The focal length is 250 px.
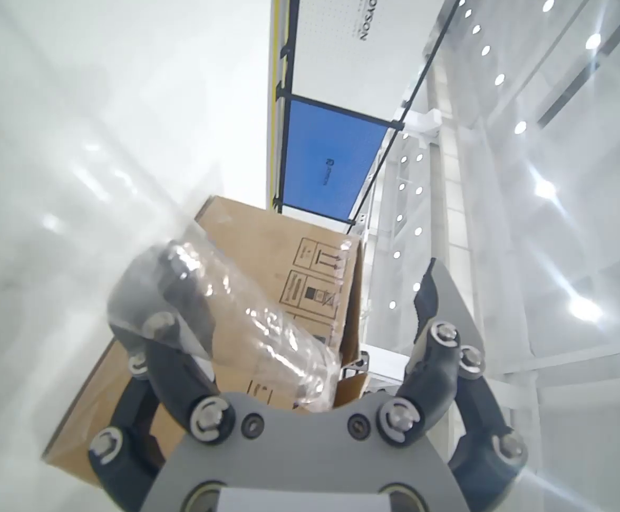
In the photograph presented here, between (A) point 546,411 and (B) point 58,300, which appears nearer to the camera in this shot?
(B) point 58,300

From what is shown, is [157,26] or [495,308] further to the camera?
[495,308]

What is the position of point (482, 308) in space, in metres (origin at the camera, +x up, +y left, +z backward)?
(-1.109, -3.616, -5.274)

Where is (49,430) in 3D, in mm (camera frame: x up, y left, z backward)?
(-105, 155, -135)

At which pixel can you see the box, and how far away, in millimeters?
[279, 244], 238 millimeters

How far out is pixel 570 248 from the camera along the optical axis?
3710mm

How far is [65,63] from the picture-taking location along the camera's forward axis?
8.9cm

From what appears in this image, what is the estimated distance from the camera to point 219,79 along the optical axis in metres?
0.203

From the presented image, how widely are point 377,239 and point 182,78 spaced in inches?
279.10

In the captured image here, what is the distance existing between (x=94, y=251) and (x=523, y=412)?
5.820 meters

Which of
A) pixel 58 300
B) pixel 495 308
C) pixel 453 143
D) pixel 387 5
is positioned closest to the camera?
pixel 58 300

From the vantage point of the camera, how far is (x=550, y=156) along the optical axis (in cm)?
410.1

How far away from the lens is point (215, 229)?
23.6 centimetres

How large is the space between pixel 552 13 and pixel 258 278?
23.389ft

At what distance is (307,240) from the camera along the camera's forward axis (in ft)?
0.808

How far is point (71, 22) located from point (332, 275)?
0.711 ft

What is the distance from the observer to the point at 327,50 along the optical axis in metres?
1.806

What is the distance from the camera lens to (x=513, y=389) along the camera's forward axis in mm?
4207
